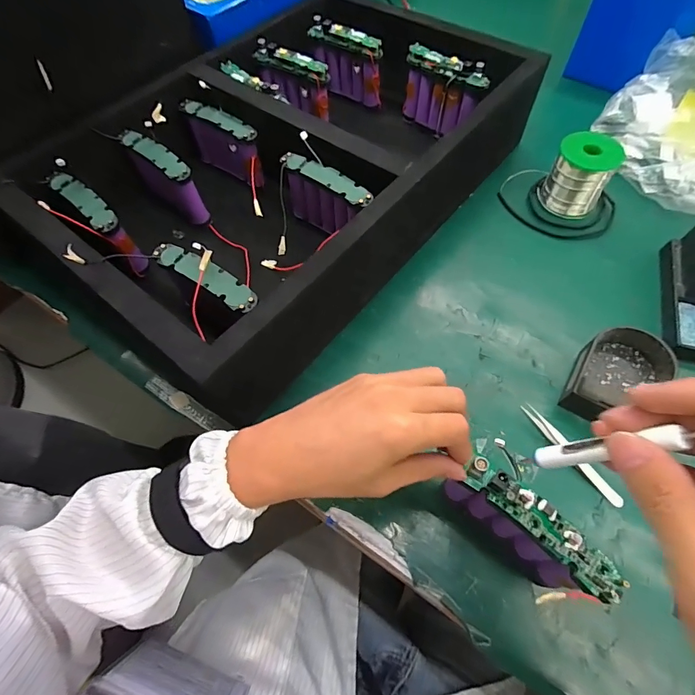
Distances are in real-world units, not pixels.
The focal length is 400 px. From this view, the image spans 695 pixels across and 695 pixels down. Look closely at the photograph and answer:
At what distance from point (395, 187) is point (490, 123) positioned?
0.16 metres

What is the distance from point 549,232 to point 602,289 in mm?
102

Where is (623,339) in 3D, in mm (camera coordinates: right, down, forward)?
(271, -8, 389)

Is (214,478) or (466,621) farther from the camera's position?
(466,621)

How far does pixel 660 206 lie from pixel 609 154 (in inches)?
4.31

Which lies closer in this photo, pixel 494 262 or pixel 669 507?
pixel 669 507

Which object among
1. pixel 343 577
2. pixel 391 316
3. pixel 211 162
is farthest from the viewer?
pixel 211 162

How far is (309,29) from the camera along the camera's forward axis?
54.9 centimetres

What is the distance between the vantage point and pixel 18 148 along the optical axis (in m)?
0.39

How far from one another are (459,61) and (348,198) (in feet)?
0.85

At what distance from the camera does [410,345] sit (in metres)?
0.42

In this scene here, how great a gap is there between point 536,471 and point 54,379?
4.528ft

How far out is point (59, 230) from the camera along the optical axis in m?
0.34

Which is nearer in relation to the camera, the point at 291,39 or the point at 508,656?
the point at 508,656

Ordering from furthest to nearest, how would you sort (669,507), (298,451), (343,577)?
(343,577), (298,451), (669,507)

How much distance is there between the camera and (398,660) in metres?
0.42

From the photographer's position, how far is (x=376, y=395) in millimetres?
235

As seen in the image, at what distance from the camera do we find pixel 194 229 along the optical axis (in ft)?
1.60

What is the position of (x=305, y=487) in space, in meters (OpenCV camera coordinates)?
(-0.025, 0.082, 0.232)

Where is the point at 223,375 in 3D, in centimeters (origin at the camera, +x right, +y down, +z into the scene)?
(-9.2, 2.1, 29.4)

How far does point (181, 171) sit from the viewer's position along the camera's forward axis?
16.43 inches

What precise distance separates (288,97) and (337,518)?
541 mm

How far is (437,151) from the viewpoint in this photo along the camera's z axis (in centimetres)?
38.7
